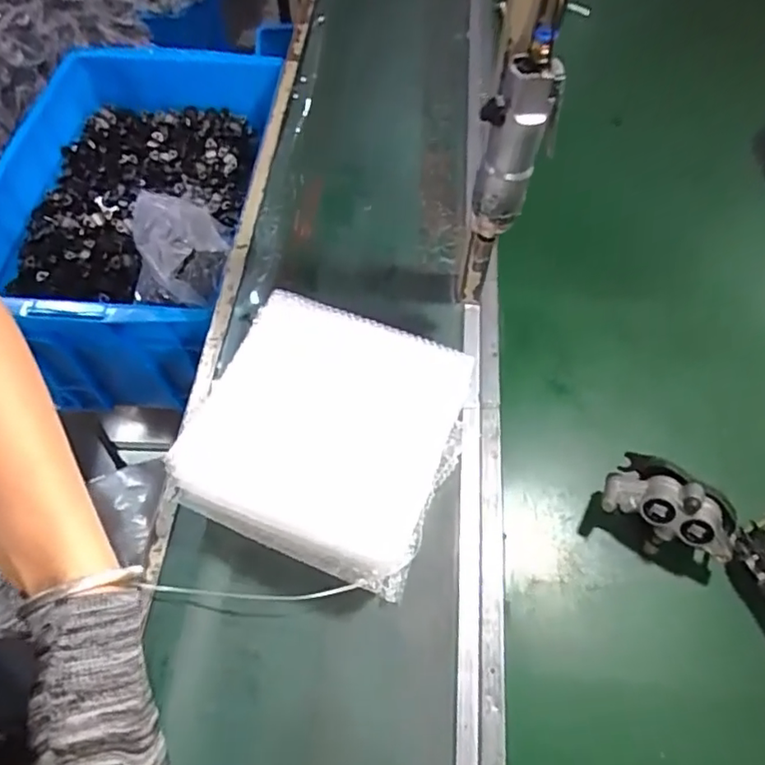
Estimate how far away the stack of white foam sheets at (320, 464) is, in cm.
54.9
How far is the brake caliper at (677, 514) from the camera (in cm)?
51.5
